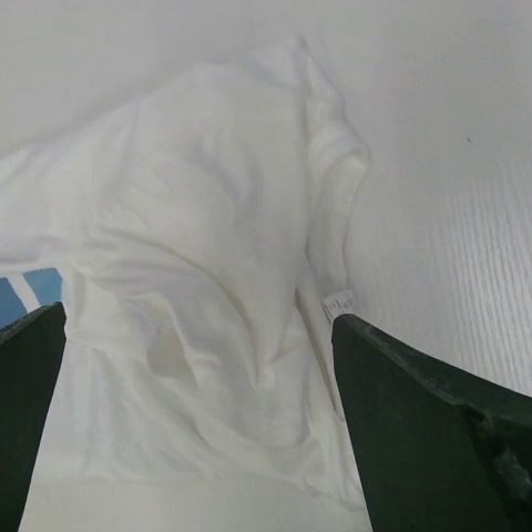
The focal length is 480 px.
Prompt: Fingertips to the cloth at pixel [177, 205]: how far? Tell me briefly.
Response: About 170mm from the cloth at pixel [177, 205].

